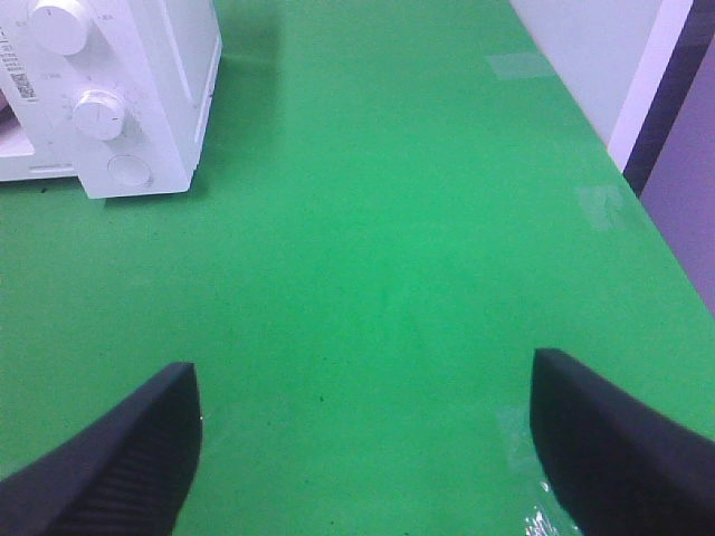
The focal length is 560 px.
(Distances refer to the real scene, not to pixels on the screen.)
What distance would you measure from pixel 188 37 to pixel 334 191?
0.203 metres

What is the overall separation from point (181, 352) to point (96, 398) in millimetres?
63

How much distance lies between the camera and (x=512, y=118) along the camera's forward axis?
0.607 meters

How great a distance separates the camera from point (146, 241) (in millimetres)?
497

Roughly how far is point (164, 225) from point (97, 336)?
0.121 metres

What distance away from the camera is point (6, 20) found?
392mm

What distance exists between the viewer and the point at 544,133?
0.589 meters

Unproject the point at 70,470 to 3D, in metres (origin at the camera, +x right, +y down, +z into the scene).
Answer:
(-0.039, 0.030, 0.077)

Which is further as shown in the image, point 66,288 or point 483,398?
point 66,288

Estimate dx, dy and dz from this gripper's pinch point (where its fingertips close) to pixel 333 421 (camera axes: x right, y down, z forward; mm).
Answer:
(-17, 88, 261)

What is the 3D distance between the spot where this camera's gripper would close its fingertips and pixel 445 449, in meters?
0.272

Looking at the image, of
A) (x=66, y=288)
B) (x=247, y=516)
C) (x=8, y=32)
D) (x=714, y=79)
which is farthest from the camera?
(x=714, y=79)

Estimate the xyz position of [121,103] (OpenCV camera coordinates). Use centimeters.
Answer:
(-18.6, -11.3, 44.2)

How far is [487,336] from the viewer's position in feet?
1.389

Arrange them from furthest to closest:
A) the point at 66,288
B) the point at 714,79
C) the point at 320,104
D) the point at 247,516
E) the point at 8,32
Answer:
1. the point at 714,79
2. the point at 320,104
3. the point at 66,288
4. the point at 8,32
5. the point at 247,516

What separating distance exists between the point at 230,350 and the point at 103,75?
229mm

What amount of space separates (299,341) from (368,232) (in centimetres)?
12.5

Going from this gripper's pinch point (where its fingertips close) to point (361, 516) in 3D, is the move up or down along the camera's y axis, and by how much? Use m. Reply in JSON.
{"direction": "down", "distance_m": 0.133}

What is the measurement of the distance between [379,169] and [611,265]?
9.03 inches

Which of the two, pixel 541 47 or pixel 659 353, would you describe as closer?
pixel 659 353

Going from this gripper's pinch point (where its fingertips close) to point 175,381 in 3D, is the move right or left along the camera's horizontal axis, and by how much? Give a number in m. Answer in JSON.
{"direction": "left", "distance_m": 0.034}

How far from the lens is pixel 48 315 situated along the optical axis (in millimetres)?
447

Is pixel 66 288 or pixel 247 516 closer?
pixel 247 516

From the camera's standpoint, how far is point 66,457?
0.265ft

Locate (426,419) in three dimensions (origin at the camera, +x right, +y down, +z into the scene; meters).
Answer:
(0.046, 0.118, 0.381)

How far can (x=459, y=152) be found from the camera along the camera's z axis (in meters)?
0.572

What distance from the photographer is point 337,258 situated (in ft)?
1.572
